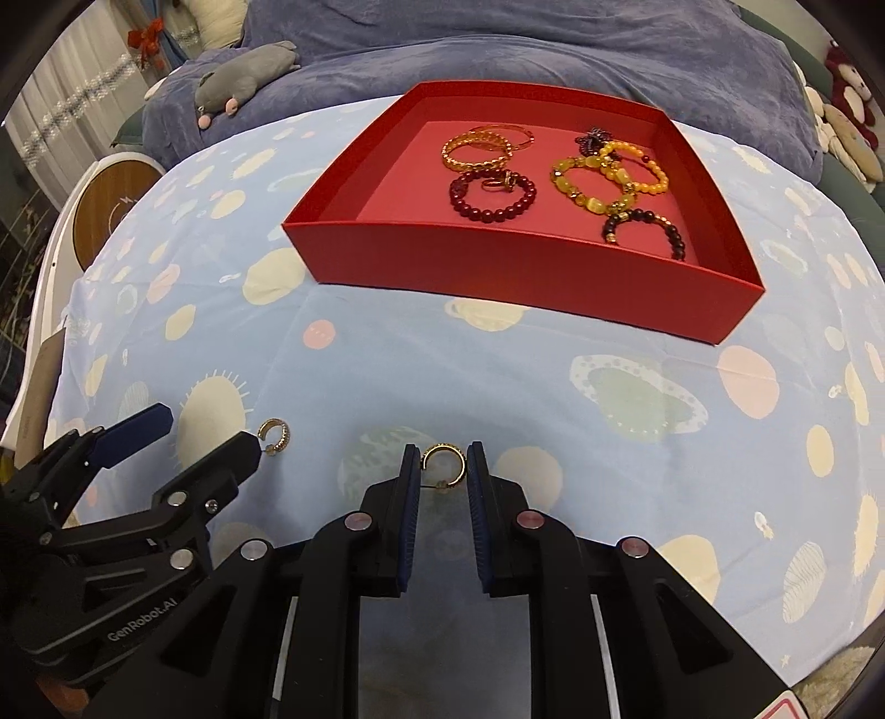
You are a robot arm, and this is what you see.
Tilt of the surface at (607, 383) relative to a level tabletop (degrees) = 0
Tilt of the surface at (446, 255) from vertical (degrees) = 1
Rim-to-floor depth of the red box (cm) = 4.9
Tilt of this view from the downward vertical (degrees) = 29
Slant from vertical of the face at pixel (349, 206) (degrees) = 3
